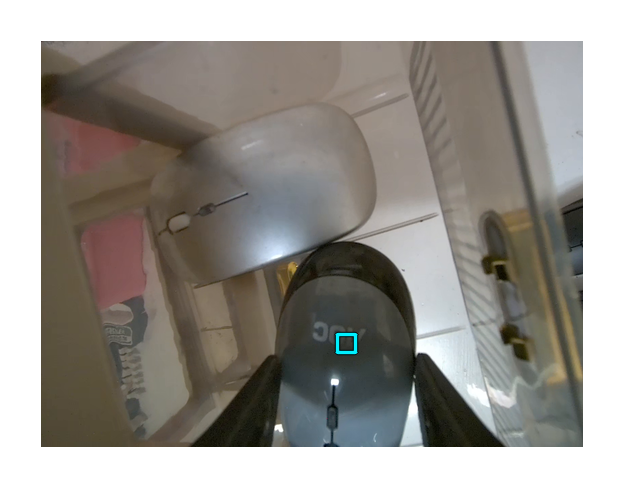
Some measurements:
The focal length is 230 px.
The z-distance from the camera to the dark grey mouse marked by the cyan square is 85 mm.
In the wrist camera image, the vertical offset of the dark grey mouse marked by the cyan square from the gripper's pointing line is 18 mm up.
